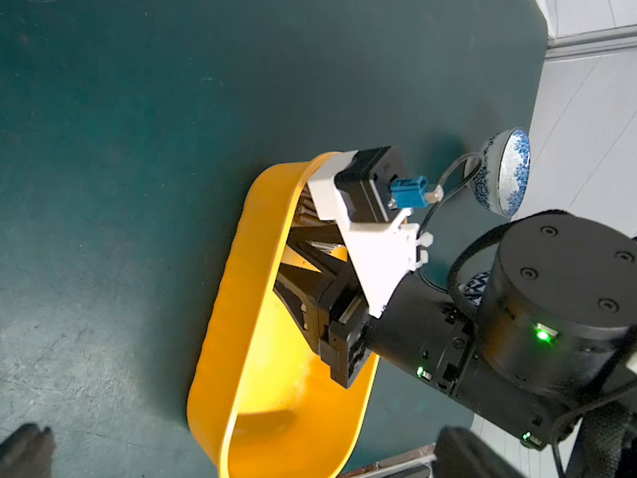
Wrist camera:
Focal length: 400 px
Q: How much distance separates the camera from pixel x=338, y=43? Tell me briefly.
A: Estimated at 0.362 m.
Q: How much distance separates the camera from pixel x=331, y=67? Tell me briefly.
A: Estimated at 0.360 m.
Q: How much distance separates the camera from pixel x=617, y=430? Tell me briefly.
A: Estimated at 0.201 m.
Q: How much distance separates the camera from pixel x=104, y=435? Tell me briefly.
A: Estimated at 0.248 m.
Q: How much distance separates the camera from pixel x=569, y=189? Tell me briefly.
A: Estimated at 0.804 m.
